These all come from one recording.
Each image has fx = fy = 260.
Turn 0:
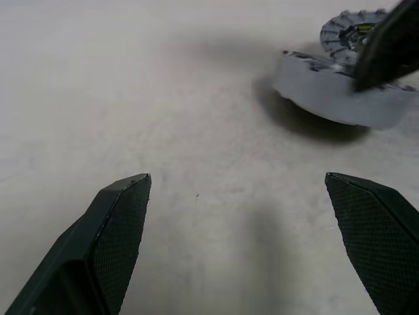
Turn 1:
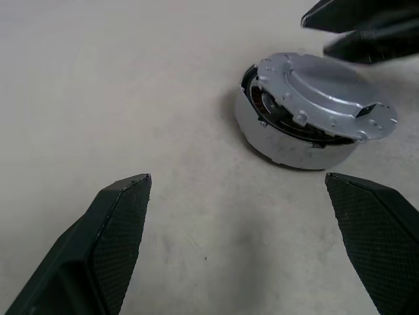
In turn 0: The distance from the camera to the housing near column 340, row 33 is 8 inches.
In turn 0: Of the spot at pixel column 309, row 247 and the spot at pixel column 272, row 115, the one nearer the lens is the spot at pixel column 309, row 247.
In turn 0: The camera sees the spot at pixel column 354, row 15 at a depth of 8 inches.
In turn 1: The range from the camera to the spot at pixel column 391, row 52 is 6 inches.
